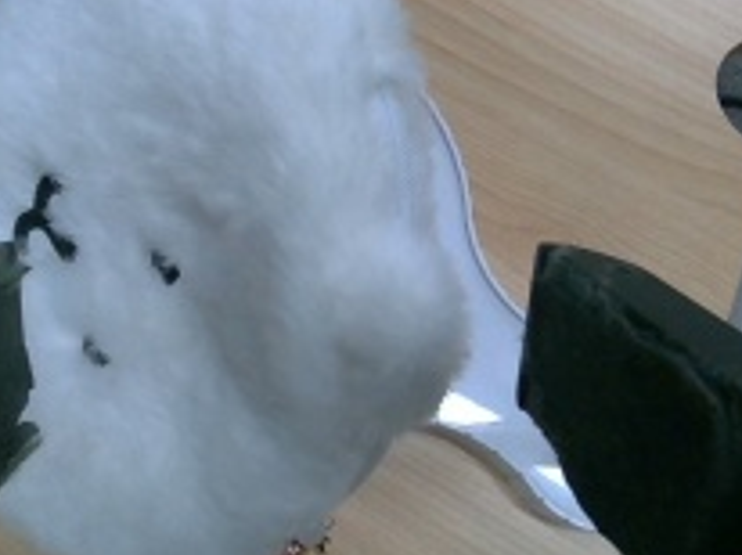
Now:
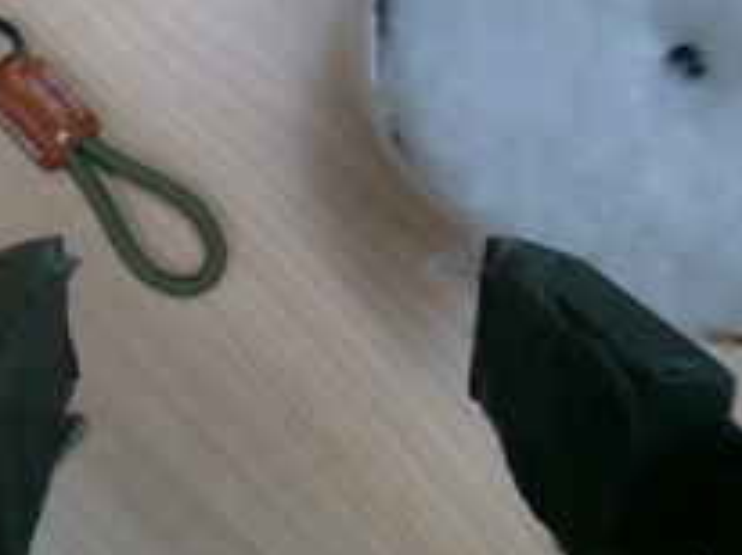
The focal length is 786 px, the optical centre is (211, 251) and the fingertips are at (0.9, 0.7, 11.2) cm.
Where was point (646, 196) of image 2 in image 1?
[100, 473]
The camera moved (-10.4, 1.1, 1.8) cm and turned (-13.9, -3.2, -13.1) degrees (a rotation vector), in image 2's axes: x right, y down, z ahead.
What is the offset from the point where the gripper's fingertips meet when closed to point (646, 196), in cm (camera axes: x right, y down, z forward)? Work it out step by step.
Match in image 1: (100, 473)
Lens distortion: small
Corrected for the turn = (100, 473) rotated by (13.9, 3.2, 13.1) degrees = (123, 253)
Shift in x = 123 − 646 = -523 px
Pixels from centre = 123 − 211 = -88 px
Depth = (focal length × move right − pixels from centre × move ahead) / shift = (786 × (-10.4) − (-88) × 1.8) / (-523) = (-8174.4 − (-158.4)) / (-523) = -8016 / (-523) = 15.3 cm
Right of the camera = (x − centre x) × depth / focal length = (646 − 211) × 15.3 / 786 = 8.5 cm
Down from the camera = (y − centre y) × depth / focal length = (196 − 251) × 15.3 / 786 = -1.1 cm
Offset = (right, down, depth) − fingertips = (8.5, -1.1, 15.3) − (0.9, 0.7, 11.2) = (7.6, -1.8, 4.1) cm
Between the fingers? no
